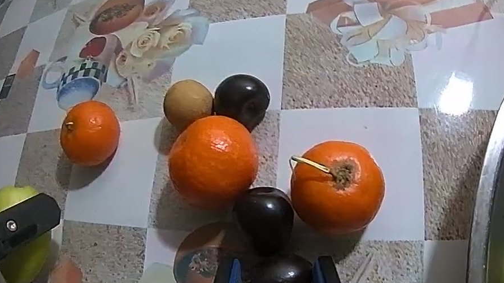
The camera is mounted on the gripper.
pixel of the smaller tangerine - [90, 133]
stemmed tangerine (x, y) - [338, 194]
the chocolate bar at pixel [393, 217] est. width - Not in view.
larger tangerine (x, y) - [212, 160]
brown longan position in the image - [188, 102]
